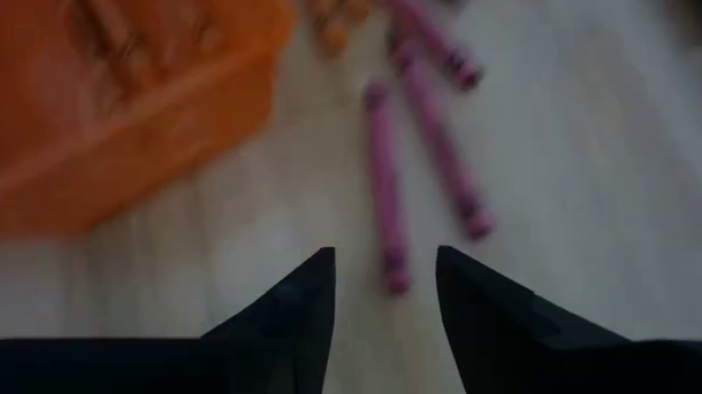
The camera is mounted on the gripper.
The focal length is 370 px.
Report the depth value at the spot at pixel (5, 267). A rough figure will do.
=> It's 13 cm away.
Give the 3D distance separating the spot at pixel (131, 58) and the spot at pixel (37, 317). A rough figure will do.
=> 10 cm
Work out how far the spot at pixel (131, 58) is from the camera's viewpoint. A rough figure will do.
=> Around 15 cm.
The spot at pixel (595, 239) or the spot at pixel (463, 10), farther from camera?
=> That's the spot at pixel (463, 10).
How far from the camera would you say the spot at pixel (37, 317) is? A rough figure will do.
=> Estimated at 13 cm.
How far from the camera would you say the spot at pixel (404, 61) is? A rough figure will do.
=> 15 cm or so.
